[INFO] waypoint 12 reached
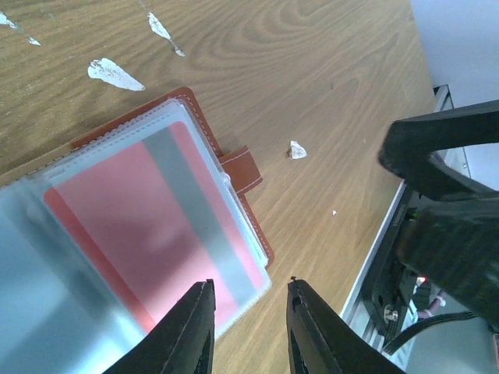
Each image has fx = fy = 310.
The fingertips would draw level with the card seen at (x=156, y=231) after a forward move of 2.6 cm.
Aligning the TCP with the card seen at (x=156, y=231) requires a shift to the left.
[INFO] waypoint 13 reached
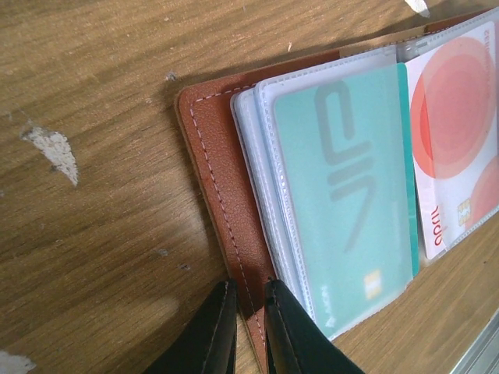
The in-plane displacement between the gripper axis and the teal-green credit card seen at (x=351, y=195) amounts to 3.3 cm to the right and 2.7 cm up.
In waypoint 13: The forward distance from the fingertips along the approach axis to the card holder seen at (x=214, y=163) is 0.7 cm.
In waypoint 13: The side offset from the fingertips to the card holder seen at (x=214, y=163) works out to 1.0 cm to the left.
